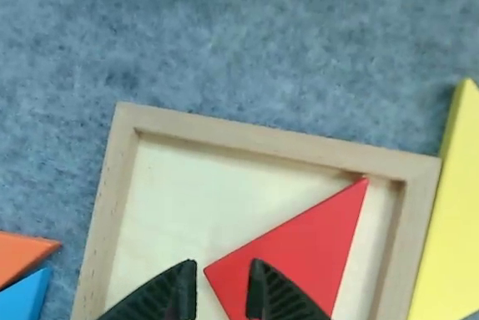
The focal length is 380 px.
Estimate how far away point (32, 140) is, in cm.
16.5
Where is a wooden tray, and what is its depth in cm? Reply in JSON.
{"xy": [279, 144], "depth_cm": 13.9}
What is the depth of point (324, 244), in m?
0.136
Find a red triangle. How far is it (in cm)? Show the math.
Position in the image: (304, 251)
Opposite edges: (283, 223), (332, 311)
Apparent size = √((332 - 283)² + (311 - 223)²) = 101 px
Real size ≈ 3.6 cm
Depth = focal length · real size / apparent size = 380 · 3.6 / 101 = 13.5 cm
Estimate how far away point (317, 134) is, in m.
0.145
